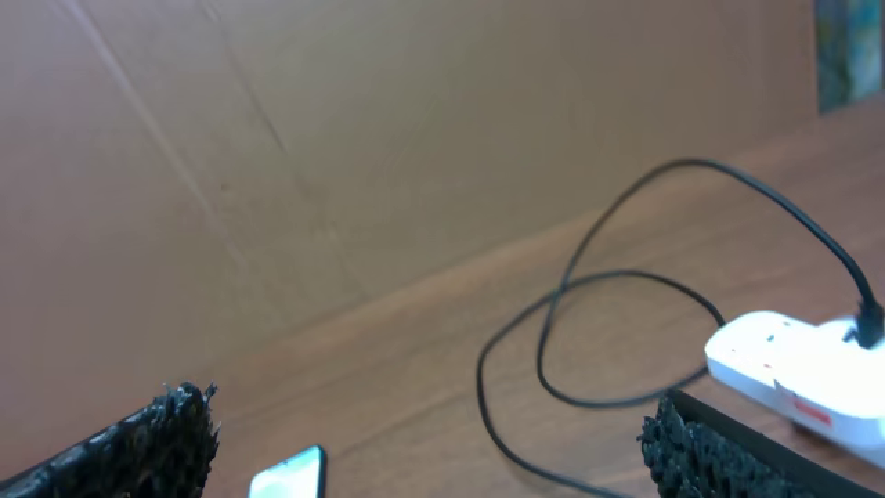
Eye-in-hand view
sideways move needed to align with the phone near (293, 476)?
left 13.3 cm

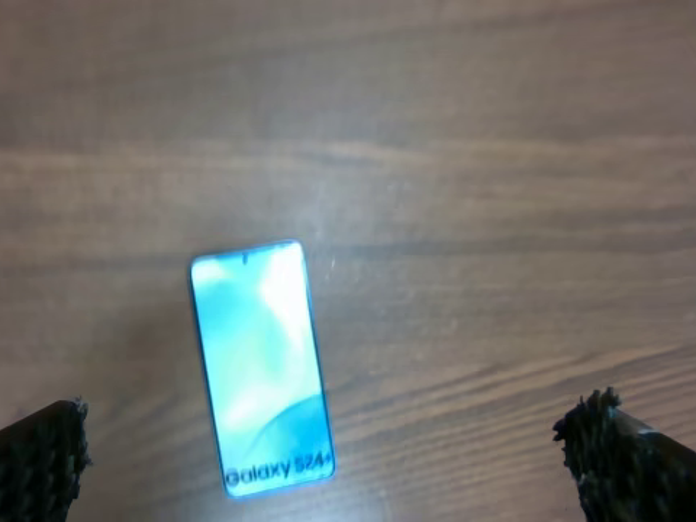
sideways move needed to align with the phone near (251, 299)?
left 4.0 cm

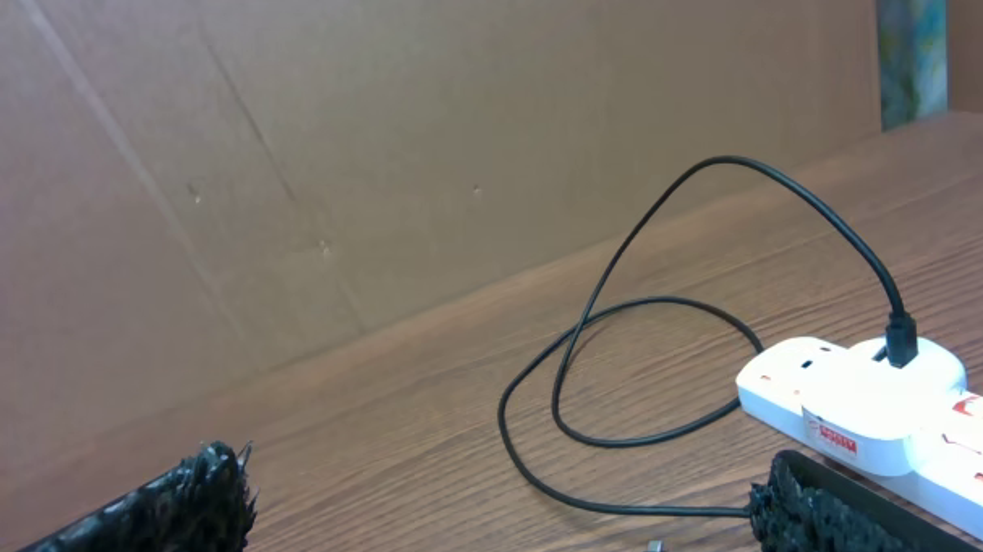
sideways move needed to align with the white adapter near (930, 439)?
right 19.1 cm

